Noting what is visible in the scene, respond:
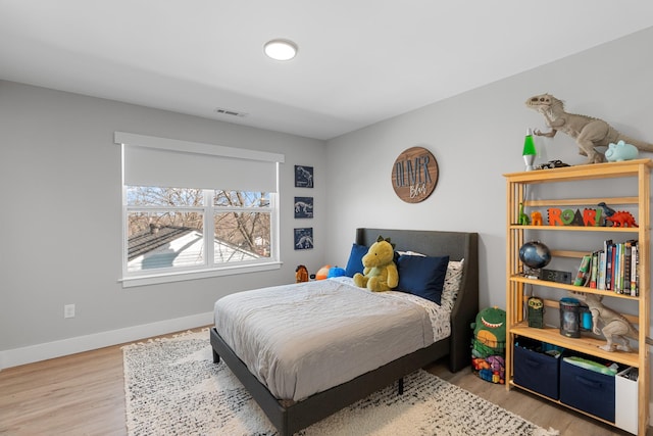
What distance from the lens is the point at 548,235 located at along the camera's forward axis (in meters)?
2.32

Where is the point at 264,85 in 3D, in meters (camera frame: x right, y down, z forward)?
(-0.55, -1.19, 2.69)

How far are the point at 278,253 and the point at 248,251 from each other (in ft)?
1.34

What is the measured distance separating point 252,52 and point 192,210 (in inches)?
82.3

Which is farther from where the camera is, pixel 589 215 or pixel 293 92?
pixel 293 92

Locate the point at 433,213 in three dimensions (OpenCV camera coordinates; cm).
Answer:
(111, -4, 313)

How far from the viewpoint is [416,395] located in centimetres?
217

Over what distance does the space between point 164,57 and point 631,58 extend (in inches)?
126

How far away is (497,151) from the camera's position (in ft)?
8.57

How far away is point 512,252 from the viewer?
2387mm

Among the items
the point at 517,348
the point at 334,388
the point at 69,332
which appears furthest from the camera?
the point at 69,332

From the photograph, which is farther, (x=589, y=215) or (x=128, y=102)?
(x=128, y=102)

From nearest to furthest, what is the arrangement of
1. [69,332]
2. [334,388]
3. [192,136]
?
1. [334,388]
2. [69,332]
3. [192,136]

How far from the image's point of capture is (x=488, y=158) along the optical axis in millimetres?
2676

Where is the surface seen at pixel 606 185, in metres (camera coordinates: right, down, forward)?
(1.91, -0.22, 2.05)

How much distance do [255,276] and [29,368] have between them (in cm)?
220

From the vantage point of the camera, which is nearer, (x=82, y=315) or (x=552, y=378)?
(x=552, y=378)

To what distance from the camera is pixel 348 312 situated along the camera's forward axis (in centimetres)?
219

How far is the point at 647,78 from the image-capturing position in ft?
6.21

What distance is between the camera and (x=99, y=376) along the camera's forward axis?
8.07 feet

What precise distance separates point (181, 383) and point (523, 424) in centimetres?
240

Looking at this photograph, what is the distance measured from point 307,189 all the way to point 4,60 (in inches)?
124

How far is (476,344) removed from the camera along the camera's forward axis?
246 cm
